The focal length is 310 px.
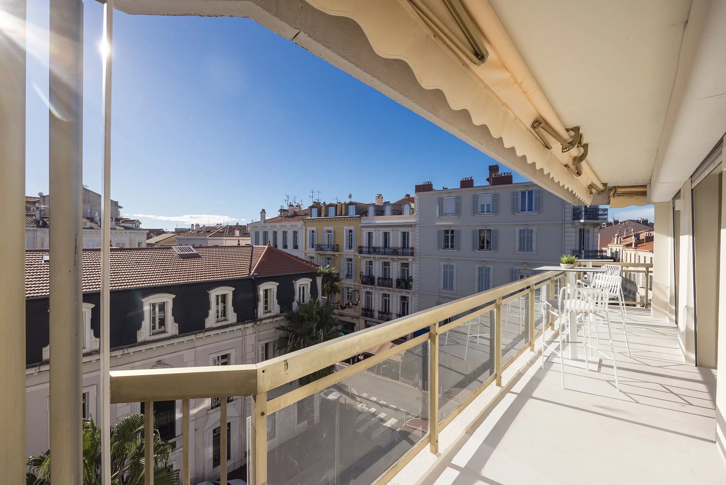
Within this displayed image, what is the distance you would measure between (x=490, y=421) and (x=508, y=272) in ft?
41.9

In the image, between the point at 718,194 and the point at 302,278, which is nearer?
the point at 718,194

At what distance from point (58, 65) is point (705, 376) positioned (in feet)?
11.9

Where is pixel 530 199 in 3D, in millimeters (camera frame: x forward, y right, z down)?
(12547, 6735, -1741)

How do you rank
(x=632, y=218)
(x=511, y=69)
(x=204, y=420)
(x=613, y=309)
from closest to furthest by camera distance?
(x=204, y=420)
(x=511, y=69)
(x=613, y=309)
(x=632, y=218)

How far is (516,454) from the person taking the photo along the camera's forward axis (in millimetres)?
1413

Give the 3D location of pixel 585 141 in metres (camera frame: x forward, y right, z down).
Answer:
(2.24, 1.60, -0.72)

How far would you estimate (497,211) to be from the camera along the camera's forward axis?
43.9 feet

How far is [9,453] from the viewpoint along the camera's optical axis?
1.53ft

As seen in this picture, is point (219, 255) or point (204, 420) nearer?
point (204, 420)

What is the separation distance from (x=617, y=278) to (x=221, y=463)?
13.3 ft

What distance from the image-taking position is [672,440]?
154 centimetres

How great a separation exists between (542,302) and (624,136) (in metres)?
1.54

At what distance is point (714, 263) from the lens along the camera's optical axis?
232 centimetres

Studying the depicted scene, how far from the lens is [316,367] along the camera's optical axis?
2.76 ft

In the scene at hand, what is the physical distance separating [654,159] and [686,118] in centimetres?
214

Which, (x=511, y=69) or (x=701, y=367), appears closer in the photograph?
(x=511, y=69)

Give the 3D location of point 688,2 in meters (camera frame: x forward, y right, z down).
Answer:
(0.91, 0.95, -0.70)

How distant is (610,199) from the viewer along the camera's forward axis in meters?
4.32

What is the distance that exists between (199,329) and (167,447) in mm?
8226

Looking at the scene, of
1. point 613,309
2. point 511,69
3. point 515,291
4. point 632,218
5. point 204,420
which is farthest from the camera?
point 632,218

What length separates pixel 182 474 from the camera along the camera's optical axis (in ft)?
2.29

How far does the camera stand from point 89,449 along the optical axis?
1047mm
